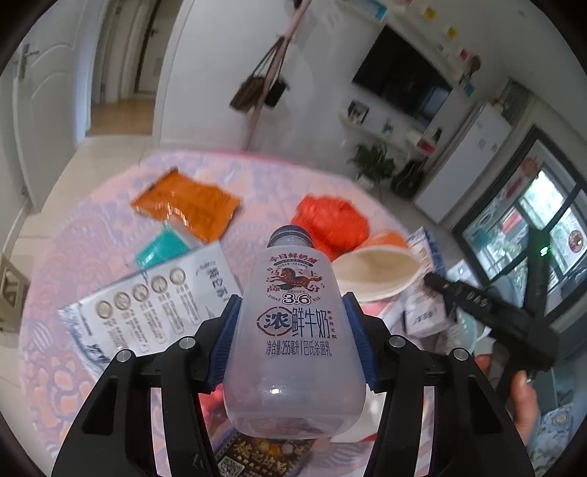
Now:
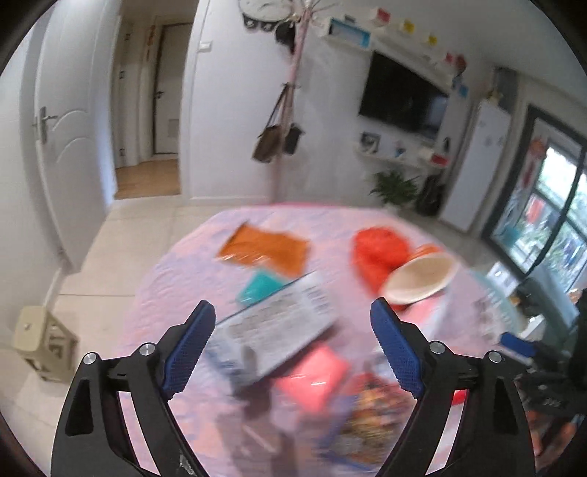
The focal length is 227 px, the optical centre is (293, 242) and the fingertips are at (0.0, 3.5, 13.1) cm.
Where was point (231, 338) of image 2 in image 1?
[99, 317]
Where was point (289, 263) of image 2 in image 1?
[210, 223]
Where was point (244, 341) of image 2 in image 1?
[114, 323]
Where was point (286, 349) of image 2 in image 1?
[163, 340]
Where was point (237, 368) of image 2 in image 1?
[104, 355]
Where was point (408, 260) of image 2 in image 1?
[363, 245]
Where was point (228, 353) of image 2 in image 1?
[93, 335]
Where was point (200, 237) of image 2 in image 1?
[123, 182]
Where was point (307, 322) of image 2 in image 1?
[195, 309]
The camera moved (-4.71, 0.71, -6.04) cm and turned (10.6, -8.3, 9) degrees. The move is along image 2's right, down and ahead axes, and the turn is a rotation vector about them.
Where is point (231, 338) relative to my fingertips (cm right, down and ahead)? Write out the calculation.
Same point in image 1: (99, 317)
Lens distortion: too large to triangulate
Depth by eye ≈ 15.8 cm
Right of the camera ≈ -4.7 cm
Down from the camera ≈ 7.3 cm
Offset = (right, down, depth) − fingertips = (-4.7, 7.3, 15.8) − (0.0, 3.5, 13.1) = (-4.7, 3.8, 2.7) cm
Between the fingers? no
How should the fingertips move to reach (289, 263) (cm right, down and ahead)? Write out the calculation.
Same point in image 1: (210, 223)
Lens distortion: too large to triangulate
Depth by eye ≈ 29.0 cm
Right of the camera = (x − centre x) × depth ÷ focal length = (289 − 293) × 29.0 ÷ 227 = -0.5 cm
Down from the camera = (y − centre y) × depth ÷ focal length = (263 − 242) × 29.0 ÷ 227 = 2.7 cm
Offset = (right, down, depth) − fingertips = (-0.5, 2.7, 29.0) − (0.0, 3.5, 13.1) = (-0.5, -0.8, 15.9) cm
Between the fingers? no
